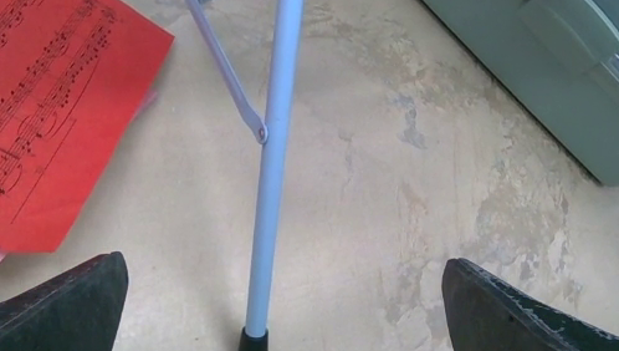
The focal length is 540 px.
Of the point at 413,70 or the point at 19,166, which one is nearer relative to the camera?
the point at 19,166

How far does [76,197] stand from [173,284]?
8.6 centimetres

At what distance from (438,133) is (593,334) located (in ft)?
1.461

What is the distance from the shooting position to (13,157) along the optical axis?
295 millimetres

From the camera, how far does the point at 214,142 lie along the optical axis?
402 millimetres

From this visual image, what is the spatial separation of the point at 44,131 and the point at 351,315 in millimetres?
246

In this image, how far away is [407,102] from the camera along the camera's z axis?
0.520 metres

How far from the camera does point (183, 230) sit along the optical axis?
36.6 centimetres

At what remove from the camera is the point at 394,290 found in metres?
0.432

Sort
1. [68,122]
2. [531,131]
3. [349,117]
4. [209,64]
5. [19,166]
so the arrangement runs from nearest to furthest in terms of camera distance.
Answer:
1. [19,166]
2. [68,122]
3. [209,64]
4. [349,117]
5. [531,131]

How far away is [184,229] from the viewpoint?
0.366m

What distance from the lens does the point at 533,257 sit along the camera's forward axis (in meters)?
0.527

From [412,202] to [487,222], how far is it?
0.091m

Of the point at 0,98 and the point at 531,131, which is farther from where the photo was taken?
the point at 531,131

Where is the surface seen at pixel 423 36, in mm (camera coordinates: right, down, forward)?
(120, -147, 569)

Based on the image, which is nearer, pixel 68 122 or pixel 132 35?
pixel 68 122

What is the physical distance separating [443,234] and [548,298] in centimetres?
13.5

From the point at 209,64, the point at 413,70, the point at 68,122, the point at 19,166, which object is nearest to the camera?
the point at 19,166

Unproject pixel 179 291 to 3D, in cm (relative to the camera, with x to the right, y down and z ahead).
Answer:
(-8.5, 7.6, 34.9)

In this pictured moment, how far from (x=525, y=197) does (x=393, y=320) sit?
8.87 inches

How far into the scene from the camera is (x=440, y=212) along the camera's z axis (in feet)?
1.603

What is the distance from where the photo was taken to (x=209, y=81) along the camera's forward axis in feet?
1.375

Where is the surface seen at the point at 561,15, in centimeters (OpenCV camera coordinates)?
(23.2, -14.7, 49.1)
